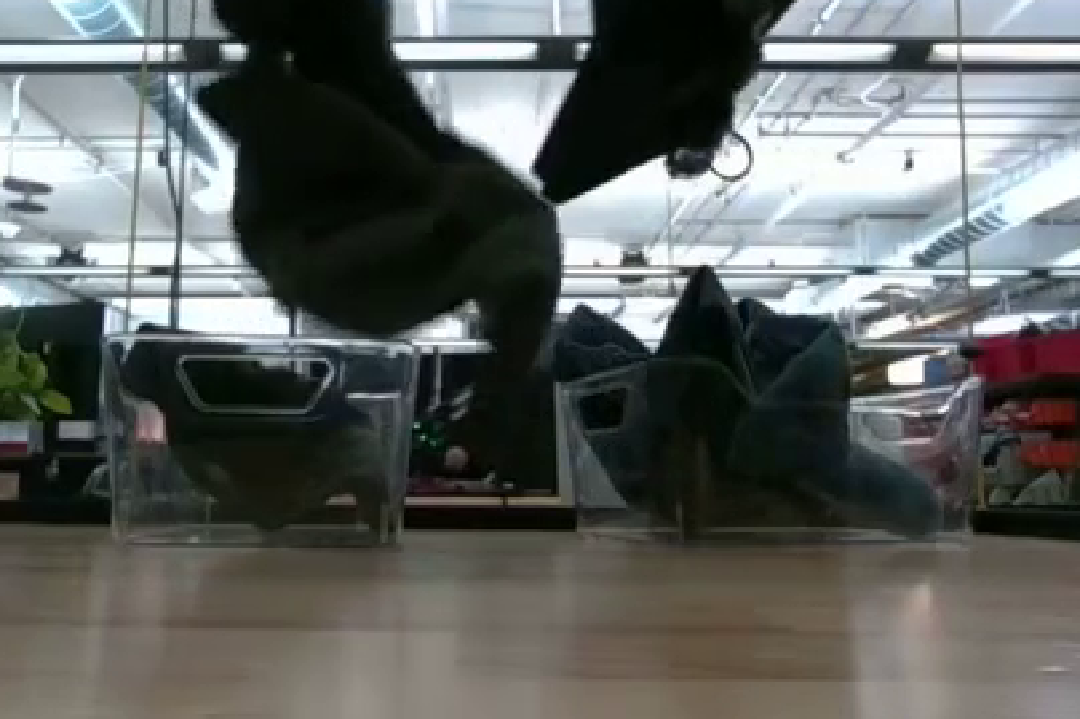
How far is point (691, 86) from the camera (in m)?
0.337
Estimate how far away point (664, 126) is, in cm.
38.6
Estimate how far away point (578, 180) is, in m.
0.389
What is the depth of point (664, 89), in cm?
33.2
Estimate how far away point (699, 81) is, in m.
0.335
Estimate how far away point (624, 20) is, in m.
0.337
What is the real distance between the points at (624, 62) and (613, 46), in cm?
0.8
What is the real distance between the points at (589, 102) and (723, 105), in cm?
10.9
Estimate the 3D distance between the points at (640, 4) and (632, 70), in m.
0.027
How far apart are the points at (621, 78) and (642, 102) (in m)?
0.015
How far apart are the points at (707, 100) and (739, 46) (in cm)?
7.0
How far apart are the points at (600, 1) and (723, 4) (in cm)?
6.4
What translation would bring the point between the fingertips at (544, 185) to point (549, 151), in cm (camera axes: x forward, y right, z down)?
-2.1, 0.0, -0.9
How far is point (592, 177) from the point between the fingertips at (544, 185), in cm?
2.5
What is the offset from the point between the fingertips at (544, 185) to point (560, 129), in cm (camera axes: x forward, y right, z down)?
-2.4, 0.4, -1.7
